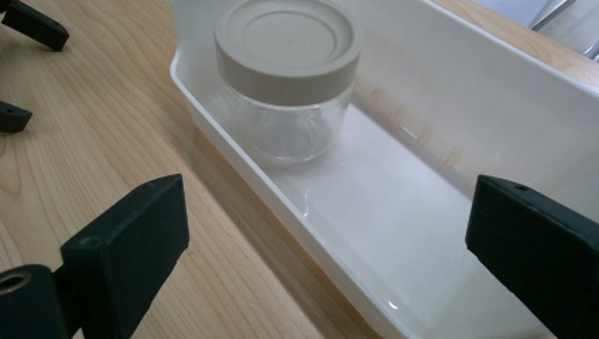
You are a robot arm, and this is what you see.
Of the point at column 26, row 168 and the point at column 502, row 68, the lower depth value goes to the point at column 502, row 68.
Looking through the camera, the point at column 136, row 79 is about 0.259 m away.
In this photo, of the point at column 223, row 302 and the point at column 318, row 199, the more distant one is the point at column 318, row 199.
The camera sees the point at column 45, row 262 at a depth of 0.172 m.
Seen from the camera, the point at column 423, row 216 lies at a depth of 0.205 m.
